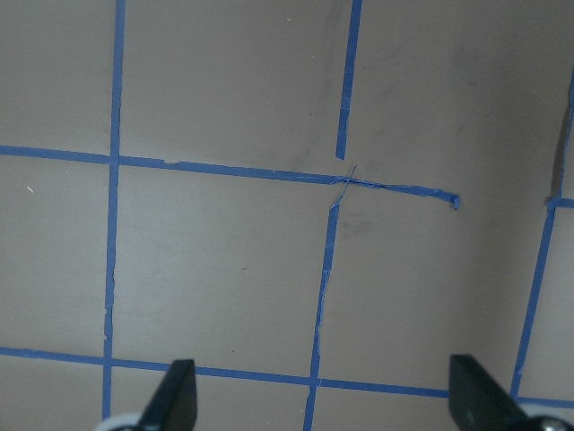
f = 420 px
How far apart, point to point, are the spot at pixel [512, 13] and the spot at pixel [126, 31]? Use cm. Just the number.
39.8
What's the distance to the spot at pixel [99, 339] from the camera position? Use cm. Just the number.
48.8
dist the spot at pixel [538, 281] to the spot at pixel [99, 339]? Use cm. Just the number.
51.0
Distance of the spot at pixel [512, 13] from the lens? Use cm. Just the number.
42.2
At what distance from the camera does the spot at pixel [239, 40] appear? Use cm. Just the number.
43.1
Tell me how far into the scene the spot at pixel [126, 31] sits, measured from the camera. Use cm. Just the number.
43.2
